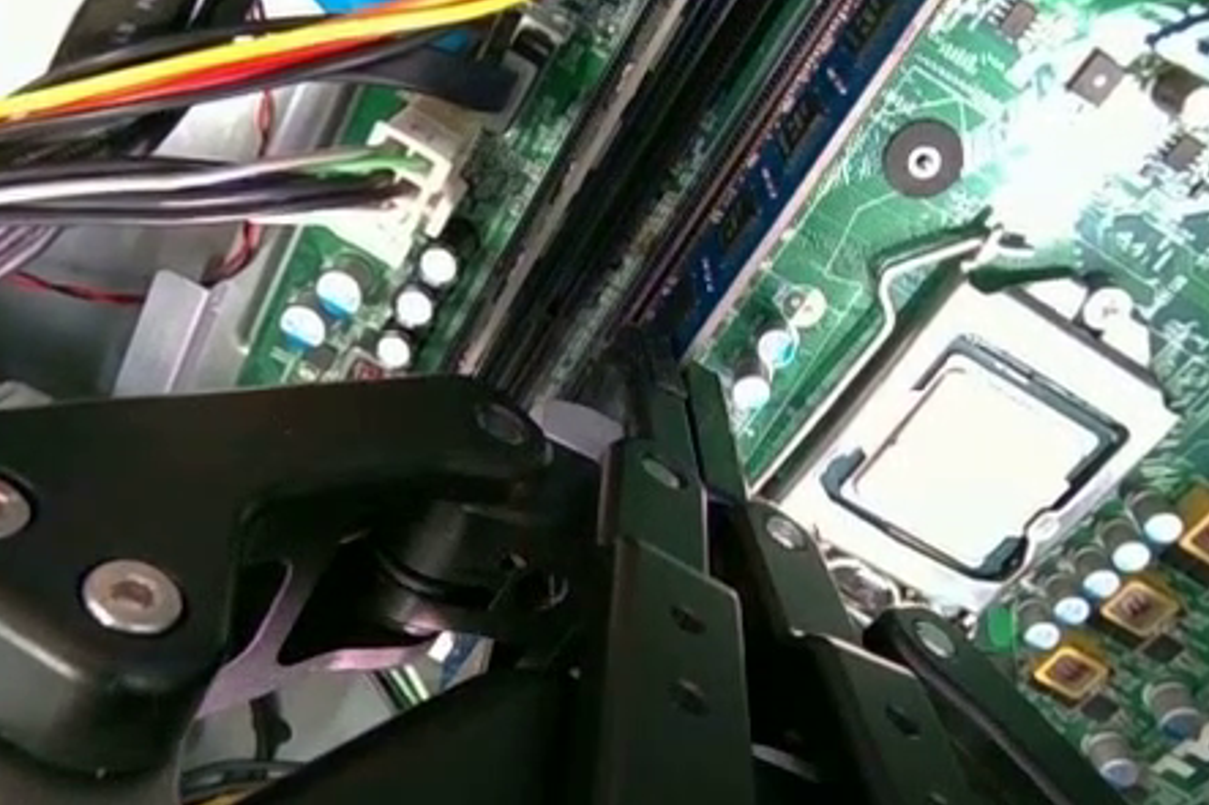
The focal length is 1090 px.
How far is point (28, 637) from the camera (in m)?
0.069
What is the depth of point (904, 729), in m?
0.097
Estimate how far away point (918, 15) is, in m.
0.149
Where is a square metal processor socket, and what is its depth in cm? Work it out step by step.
Pixel: (992, 424)
Endpoints: (869, 564), (1075, 324)
Size in pixels = sqrt((1075 - 869)**2 + (564 - 324)**2) = 316 px
Real size ~ 5.5 cm
Distance = focal length * real size / size in pixels = 1090 * 5.5 / 316 = 19.0 cm
